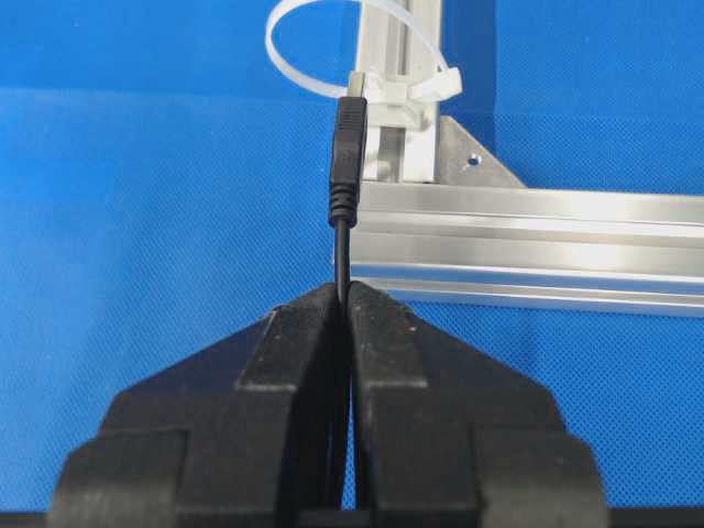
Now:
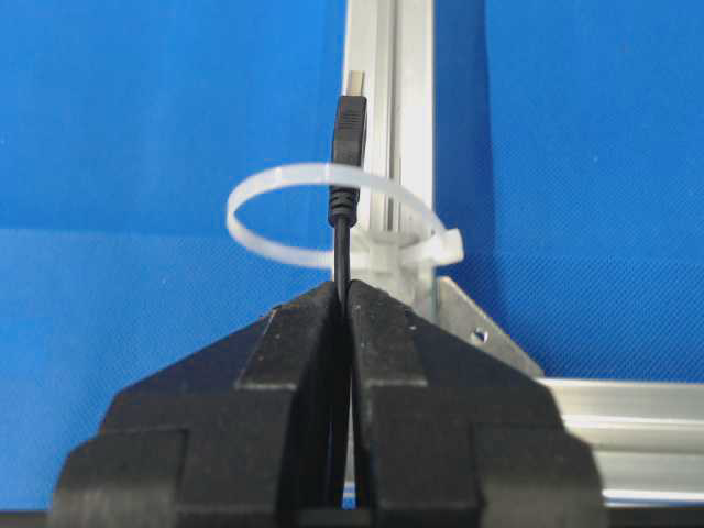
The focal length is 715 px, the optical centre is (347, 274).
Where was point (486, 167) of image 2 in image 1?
[493, 43]
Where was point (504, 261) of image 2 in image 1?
[504, 118]
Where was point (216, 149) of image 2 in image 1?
[259, 28]
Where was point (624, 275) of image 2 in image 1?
[608, 130]
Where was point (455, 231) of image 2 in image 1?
[456, 69]
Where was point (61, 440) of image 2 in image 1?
[126, 251]
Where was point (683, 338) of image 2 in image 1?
[657, 180]
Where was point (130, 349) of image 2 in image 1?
[184, 183]
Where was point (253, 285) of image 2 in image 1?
[287, 135]
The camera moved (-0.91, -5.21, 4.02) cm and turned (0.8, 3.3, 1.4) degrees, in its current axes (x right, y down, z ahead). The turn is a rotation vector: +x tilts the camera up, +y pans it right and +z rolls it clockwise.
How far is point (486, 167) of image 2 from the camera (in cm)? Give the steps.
Match in image 1: (493, 43)
Lens distortion: small
Corrected for the turn = (493, 43) rotated by (-0.8, -3.3, -1.4) degrees = (445, 53)
Shift in y = 53 - 167 = -114 px
Pixels from centre = 53 - 274 = -221 px
Depth = (focal length * move down - pixels from centre * move ahead) / shift = (715 * (-5.21) - (-221) * 4.02) / (-114) = (-3725.15 - (-888.42)) / (-114) = -2836.73 / (-114) = 24.9 cm
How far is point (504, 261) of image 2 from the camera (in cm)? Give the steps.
Match in image 1: (504, 118)
Lens distortion: small
Corrected for the turn = (504, 118) rotated by (-0.8, -3.3, -1.4) degrees = (457, 127)
Shift in y = 127 - 261 = -134 px
Pixels from centre = 127 - 274 = -147 px
Depth = (focal length * move down - pixels from centre * move ahead) / shift = (715 * (-5.21) - (-147) * 4.02) / (-134) = (-3725.15 - (-590.94)) / (-134) = -3134.21 / (-134) = 23.4 cm
